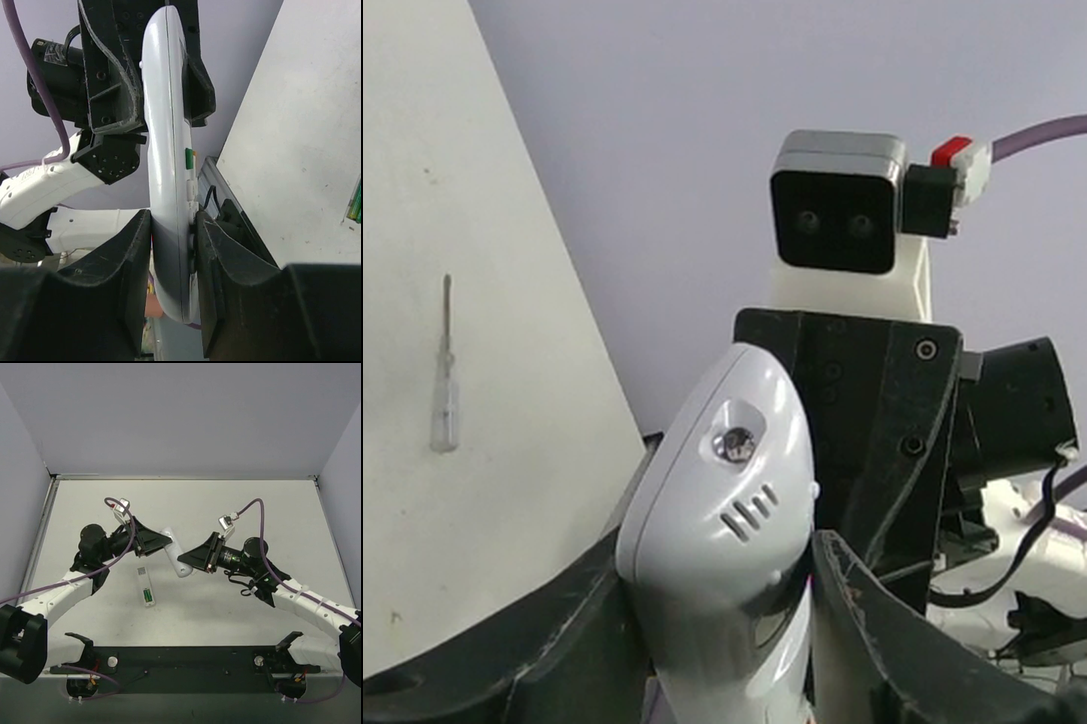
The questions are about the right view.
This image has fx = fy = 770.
- State the lateral offset of the thin white stick at pixel (444, 366) with respect to the gripper tips. I need it in millimetres.
- I need to move sideways to line up with the thin white stick at pixel (444, 366), and the move is 206 millimetres to the left.
- How far must the end effector move forward until its tips are level with the thin white stick at pixel (444, 366), in millimetres?
- Counting only the direction the gripper points, the thin white stick at pixel (444, 366) is ahead of the jaw tips by 284 millimetres.
